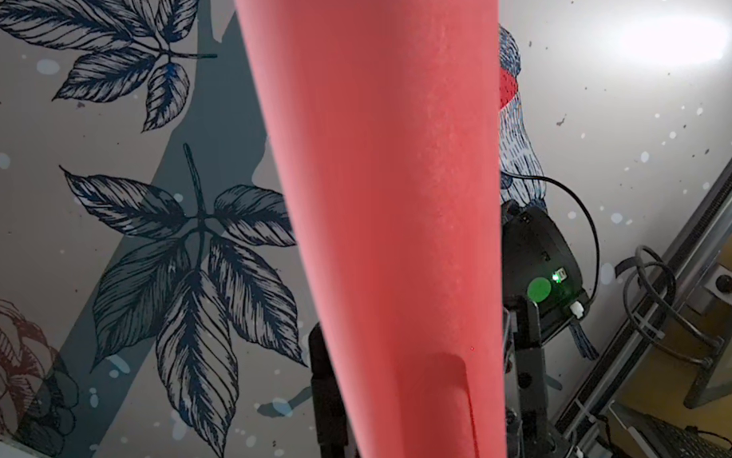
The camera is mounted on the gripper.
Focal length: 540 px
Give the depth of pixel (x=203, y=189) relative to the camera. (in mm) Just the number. 662
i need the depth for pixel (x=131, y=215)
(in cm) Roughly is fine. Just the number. 67
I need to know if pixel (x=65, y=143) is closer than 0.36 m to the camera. nope
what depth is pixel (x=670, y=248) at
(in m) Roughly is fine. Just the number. 0.65
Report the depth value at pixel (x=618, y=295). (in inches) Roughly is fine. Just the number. 26
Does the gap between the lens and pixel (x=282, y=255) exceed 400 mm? yep
